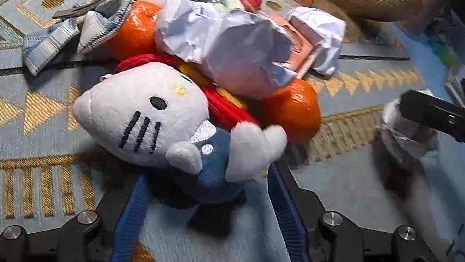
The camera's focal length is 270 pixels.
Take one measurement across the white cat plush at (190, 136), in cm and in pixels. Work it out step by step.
Actual span ≈ 7.6 cm
Edge pixels: (96, 85), (256, 173)
Apparent span = √((256 − 96)² + (173 − 85)²) = 183 px
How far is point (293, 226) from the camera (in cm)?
8.1
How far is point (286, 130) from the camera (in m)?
0.138
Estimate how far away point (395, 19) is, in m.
0.247
